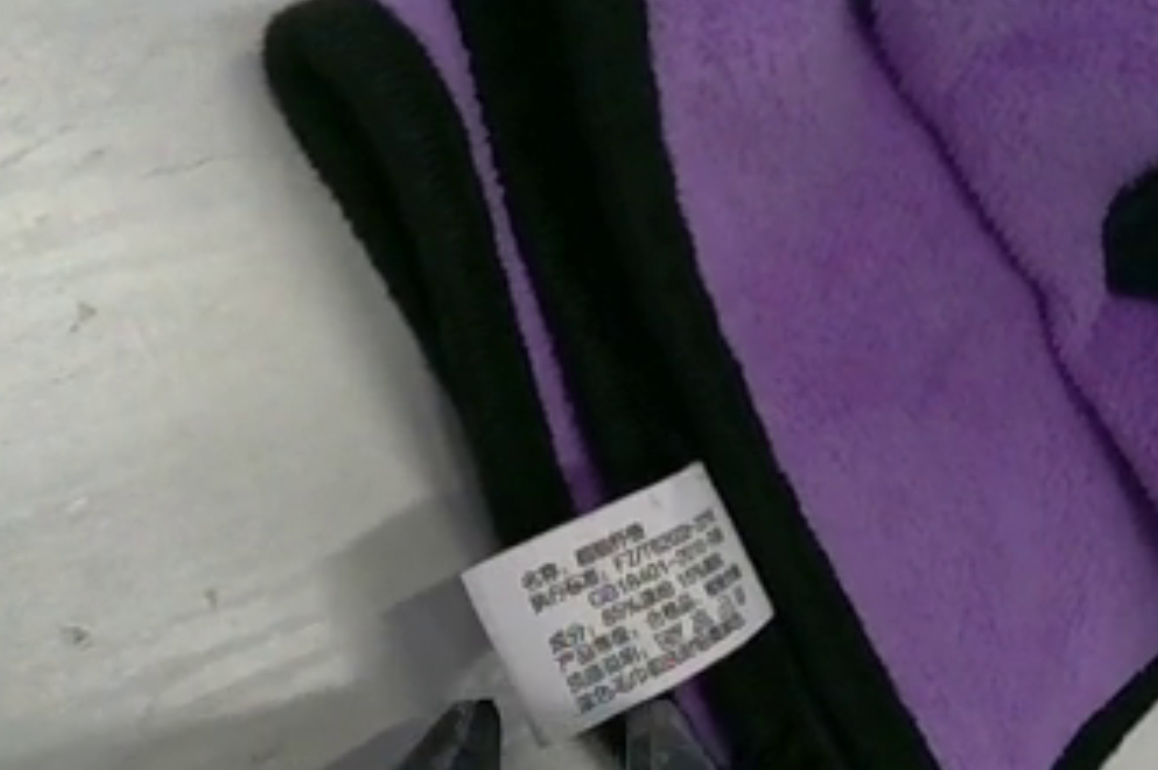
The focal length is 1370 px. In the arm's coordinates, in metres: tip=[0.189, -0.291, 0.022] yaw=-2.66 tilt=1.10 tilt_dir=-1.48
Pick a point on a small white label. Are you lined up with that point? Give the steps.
Small white label: pixel (631, 596)
Going straight down, the gripper lands at: (566, 726)
Gap right in the picture ≈ 0.006 m
Gap up in the picture ≈ 0.014 m
Picture right, in the arm's axes = (cos(yaw), sin(yaw)) = (cos(-2.66), sin(-2.66)) = (-0.886, -0.463)
Picture up, in the arm's axes = (-sin(yaw), cos(yaw)) = (0.463, -0.886)
Move = gap right × picture right + gap up × picture up = 0.006 × (-0.886, -0.463) + 0.014 × (0.463, -0.886) = (0.001, -0.015) m
New position = tip + move = (0.189, -0.291) + (0.001, -0.015) = (0.190, -0.306) m
Length of the move = √(0.001² + (-0.015)²) = 0.015 m
Lined up (within 0.02 m)? 0.015 < 0.02, so yes
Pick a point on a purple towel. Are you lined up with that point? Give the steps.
Purple towel: pixel (732, 138)
Going straight down, the gripper lands at: (566, 726)
Gap right in the picture ≈ 0.021 m
Gap up in the picture ≈ 0.070 m
Picture right, in the arm's axes = (cos(yaw), sin(yaw)) = (cos(-2.66), sin(-2.66)) = (-0.886, -0.463)
Picture up, in the arm's axes = (-sin(yaw), cos(yaw)) = (0.463, -0.886)
Move = gap right × picture right + gap up × picture up = 0.021 × (-0.886, -0.463) + 0.070 × (0.463, -0.886) = (0.014, -0.072) m
New position = tip + move = (0.189, -0.291) + (0.014, -0.072) = (0.203, -0.363) m
Length of the move = √(0.014² + (-0.072)²) = 0.073 m
Lined up (within 0.02 m)? 0.073 ≥ 0.02, so no
